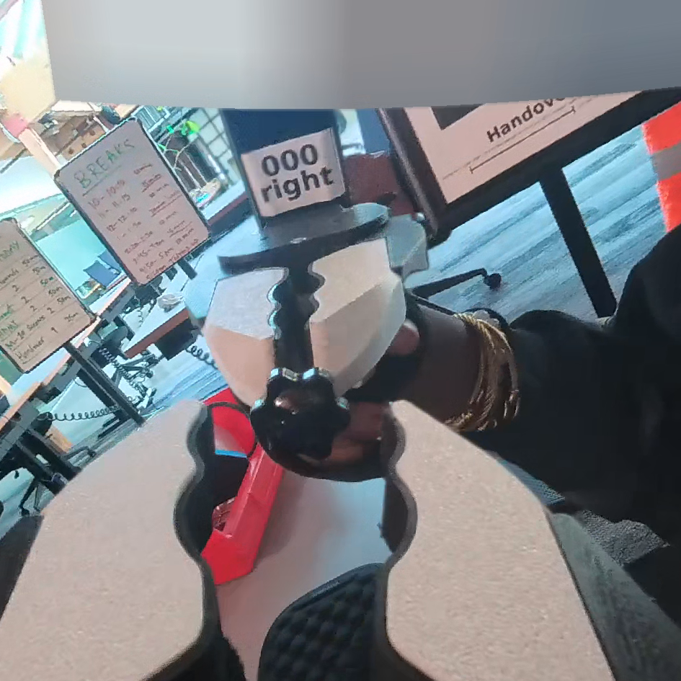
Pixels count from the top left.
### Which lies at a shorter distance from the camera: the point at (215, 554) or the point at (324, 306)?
The point at (324, 306).

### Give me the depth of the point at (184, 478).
9.5 cm.

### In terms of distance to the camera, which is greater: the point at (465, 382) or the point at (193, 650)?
The point at (465, 382).

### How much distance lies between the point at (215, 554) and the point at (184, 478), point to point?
43.0 cm.

